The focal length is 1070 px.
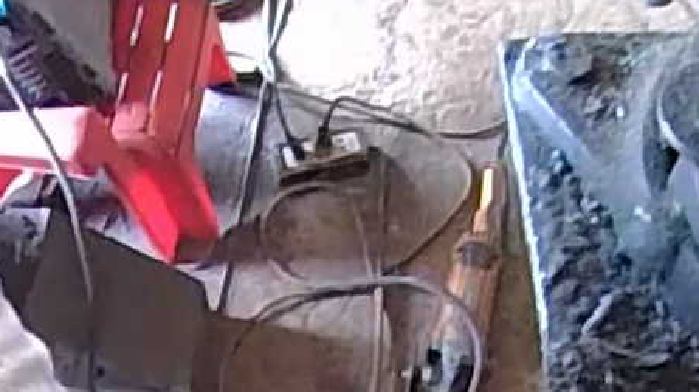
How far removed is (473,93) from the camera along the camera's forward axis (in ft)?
5.193

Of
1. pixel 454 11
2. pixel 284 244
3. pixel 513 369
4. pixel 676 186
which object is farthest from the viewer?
pixel 454 11

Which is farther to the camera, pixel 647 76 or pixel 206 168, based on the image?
pixel 206 168

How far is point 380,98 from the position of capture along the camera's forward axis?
1.581m

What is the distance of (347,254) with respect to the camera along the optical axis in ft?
4.787

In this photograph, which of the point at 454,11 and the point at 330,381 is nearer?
the point at 330,381

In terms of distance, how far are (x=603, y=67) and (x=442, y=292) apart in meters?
0.954

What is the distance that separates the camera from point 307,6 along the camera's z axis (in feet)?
5.593

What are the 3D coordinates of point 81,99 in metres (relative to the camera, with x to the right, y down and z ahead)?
(-0.320, -0.115, 1.266)

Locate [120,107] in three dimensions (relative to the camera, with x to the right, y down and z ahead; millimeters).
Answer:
(-285, -110, 1321)

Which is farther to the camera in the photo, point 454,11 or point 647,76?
point 454,11

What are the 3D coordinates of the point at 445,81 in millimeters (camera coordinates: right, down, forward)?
(142, -170, 1597)

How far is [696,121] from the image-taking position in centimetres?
36.6

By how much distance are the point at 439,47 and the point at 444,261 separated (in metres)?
0.398

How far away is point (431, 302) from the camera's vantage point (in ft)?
4.496

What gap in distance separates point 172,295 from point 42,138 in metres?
0.270

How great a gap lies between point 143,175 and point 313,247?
256mm

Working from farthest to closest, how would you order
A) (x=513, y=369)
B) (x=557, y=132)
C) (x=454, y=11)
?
1. (x=454, y=11)
2. (x=513, y=369)
3. (x=557, y=132)

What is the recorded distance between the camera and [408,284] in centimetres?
138.7

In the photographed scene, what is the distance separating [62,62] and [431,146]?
1.966 ft

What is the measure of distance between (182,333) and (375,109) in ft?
1.484

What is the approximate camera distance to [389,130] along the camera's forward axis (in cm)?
154.5

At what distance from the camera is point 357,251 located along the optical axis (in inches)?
57.49
